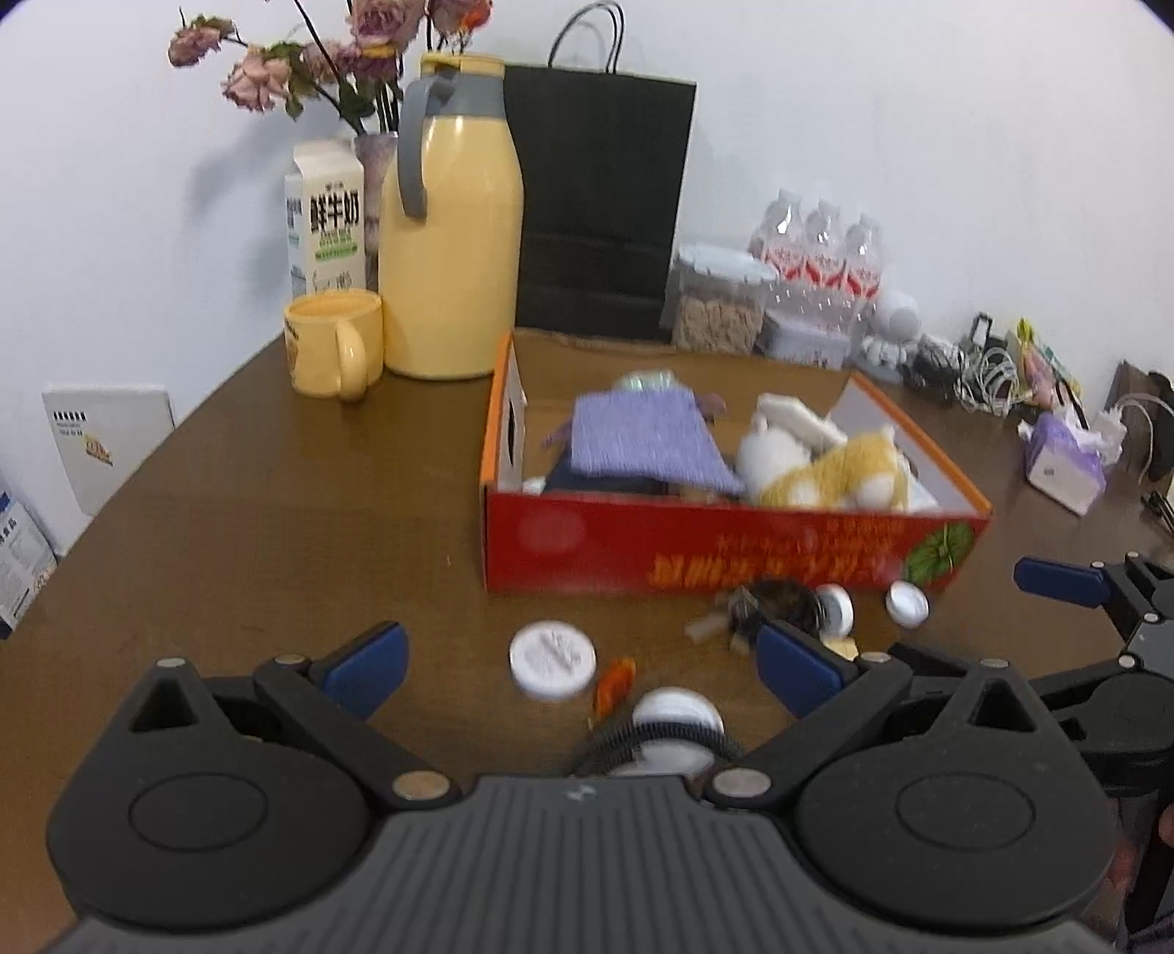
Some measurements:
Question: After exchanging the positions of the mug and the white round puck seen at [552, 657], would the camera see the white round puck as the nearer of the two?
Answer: no

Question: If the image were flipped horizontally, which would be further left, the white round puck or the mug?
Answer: the white round puck

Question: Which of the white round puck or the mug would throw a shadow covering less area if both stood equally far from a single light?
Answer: the white round puck

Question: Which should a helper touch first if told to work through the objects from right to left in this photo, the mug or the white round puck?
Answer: the white round puck

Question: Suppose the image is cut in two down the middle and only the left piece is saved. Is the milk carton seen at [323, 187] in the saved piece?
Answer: yes

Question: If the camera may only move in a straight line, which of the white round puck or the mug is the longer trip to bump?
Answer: the mug

